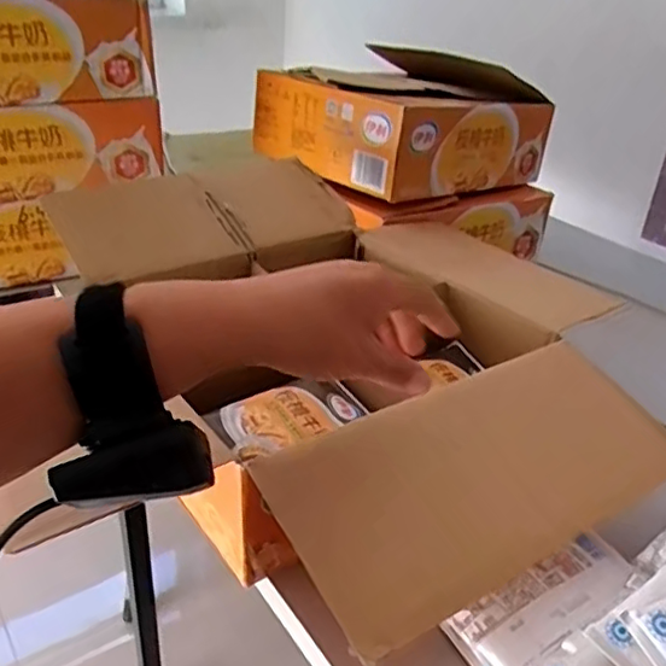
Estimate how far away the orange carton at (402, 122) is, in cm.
92.9
